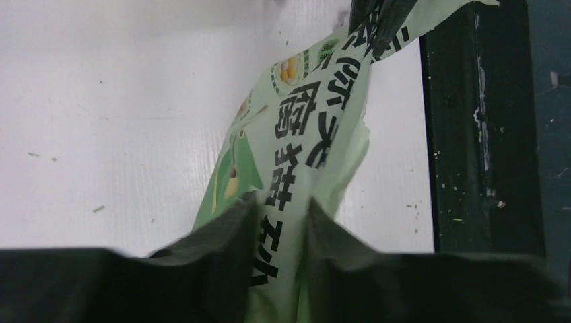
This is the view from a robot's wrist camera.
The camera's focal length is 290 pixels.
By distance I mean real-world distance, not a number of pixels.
What's the straight distance from point (29, 204) over to point (161, 95)? -> The vector from point (29, 204) to point (161, 95) has a length of 0.159 meters.
What's the straight distance from point (276, 243) over to point (304, 23)? -> The vector from point (276, 243) to point (304, 23) has a length of 0.265 meters.
What's the straight distance from point (429, 245) over to point (275, 40)? -> The vector from point (429, 245) to point (275, 40) has a length of 0.281 meters.
